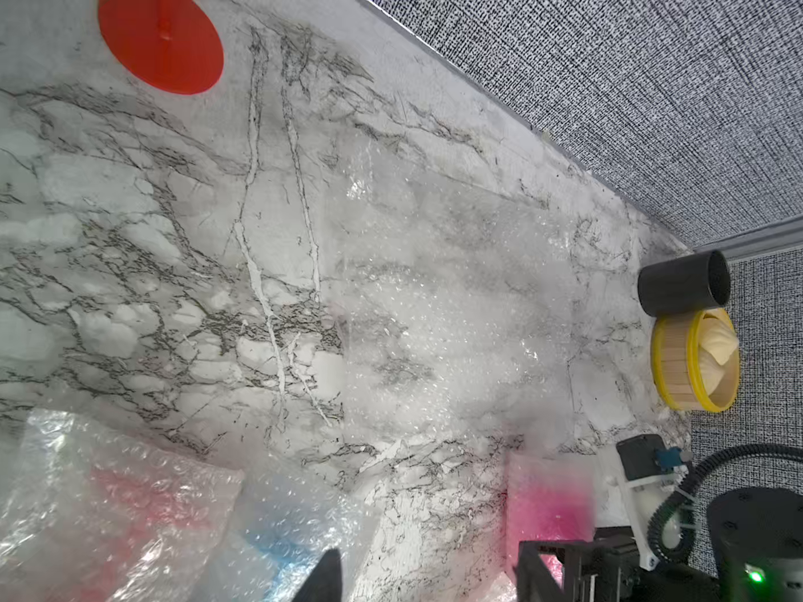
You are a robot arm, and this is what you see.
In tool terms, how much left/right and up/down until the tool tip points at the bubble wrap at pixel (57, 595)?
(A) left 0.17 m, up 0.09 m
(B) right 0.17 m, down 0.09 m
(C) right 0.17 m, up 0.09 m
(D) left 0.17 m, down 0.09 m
(D)
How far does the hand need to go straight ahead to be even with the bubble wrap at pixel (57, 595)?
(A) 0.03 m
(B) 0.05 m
(B)
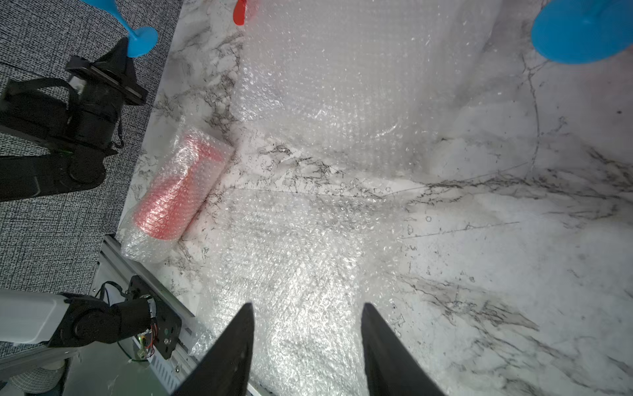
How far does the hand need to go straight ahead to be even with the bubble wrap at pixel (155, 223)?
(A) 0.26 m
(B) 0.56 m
(A)
